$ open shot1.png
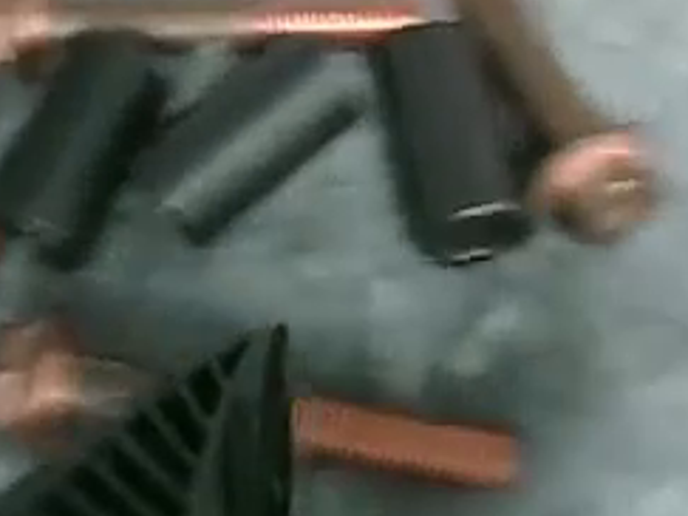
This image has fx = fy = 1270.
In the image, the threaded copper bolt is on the left.
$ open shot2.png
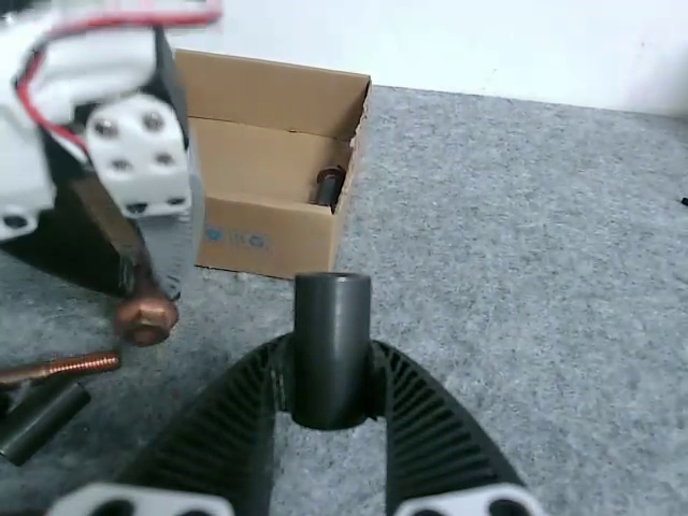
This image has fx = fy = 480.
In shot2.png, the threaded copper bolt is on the left.
